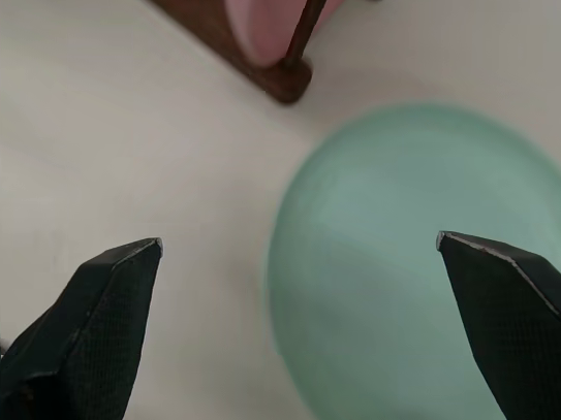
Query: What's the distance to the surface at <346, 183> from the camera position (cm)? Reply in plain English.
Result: The estimated depth of the surface at <346, 183> from the camera is 23.6cm.
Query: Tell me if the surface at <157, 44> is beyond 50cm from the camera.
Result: nope
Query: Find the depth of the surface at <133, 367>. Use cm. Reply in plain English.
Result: The range from the camera to the surface at <133, 367> is 8.3cm.
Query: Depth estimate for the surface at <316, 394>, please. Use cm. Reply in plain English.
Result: Relative to the camera, the surface at <316, 394> sits at a depth of 20.9cm.
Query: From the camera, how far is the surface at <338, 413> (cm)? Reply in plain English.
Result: The surface at <338, 413> appears at a camera distance of 20.8cm.
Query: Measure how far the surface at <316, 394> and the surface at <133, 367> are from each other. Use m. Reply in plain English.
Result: Straight-line distance, the surface at <316, 394> to the surface at <133, 367>: 0.148m.
